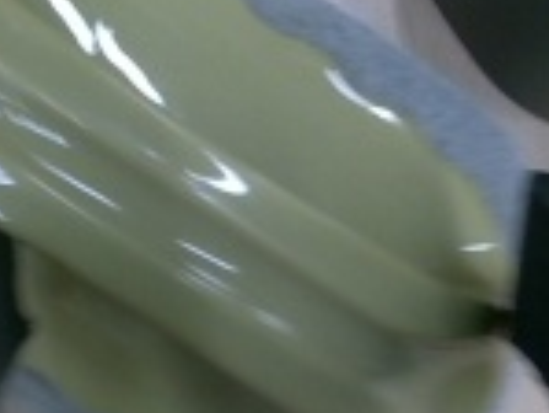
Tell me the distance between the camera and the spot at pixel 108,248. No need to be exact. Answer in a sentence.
The spot at pixel 108,248 lies at roughly 3 inches from the camera.
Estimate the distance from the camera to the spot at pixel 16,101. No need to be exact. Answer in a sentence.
The z-distance from the camera to the spot at pixel 16,101 is 3 inches.
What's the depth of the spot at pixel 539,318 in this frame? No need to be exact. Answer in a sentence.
From the viewpoint of this photo, the spot at pixel 539,318 is 4 inches away.
